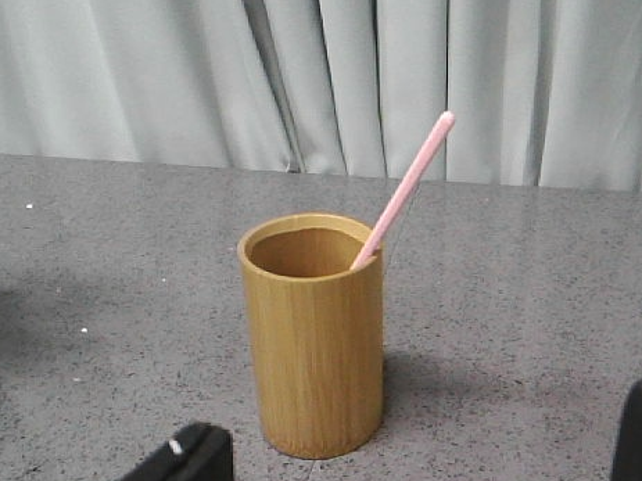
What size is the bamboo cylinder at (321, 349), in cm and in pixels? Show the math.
Actual span ~ 15.0 cm
Edge pixels: (304, 214), (336, 455)
Span in the image = sqrt((336 - 304)**2 + (455 - 214)**2) = 243 px
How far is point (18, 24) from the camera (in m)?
0.804
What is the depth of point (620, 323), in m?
0.551
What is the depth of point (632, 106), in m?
0.743
